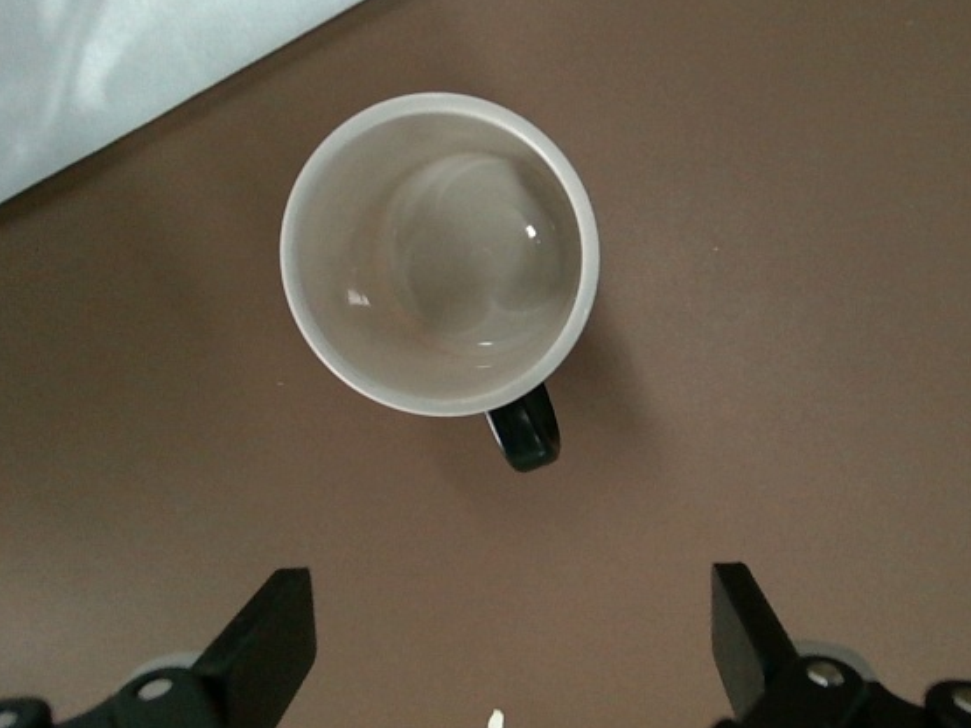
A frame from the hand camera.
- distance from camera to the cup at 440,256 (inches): 11
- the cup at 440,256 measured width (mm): 98
